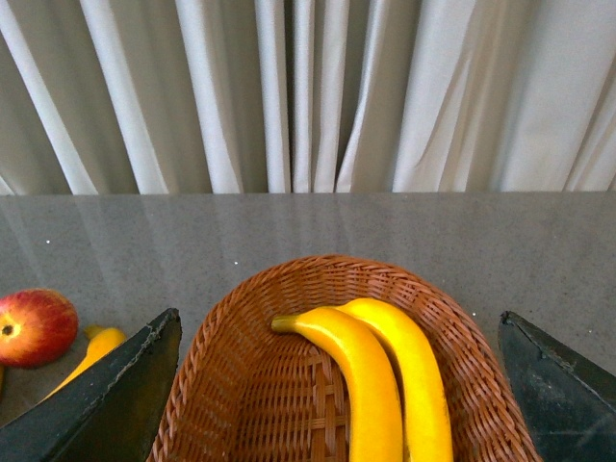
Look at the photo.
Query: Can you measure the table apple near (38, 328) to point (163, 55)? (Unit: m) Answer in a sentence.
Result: As the crow flies, the table apple near (38, 328) to point (163, 55) is 0.431 m.
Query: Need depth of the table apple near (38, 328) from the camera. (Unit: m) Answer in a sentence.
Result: The range from the camera to the table apple near (38, 328) is 0.352 m.
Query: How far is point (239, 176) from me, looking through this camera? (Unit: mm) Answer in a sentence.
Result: From where the picture was taken, point (239, 176) is about 671 mm away.
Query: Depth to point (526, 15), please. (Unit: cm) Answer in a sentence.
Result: Point (526, 15) is at a depth of 52.3 cm.
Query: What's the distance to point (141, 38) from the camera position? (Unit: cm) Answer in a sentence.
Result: Looking through the camera, point (141, 38) is about 55.6 cm away.
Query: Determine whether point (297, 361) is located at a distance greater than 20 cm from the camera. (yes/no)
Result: yes
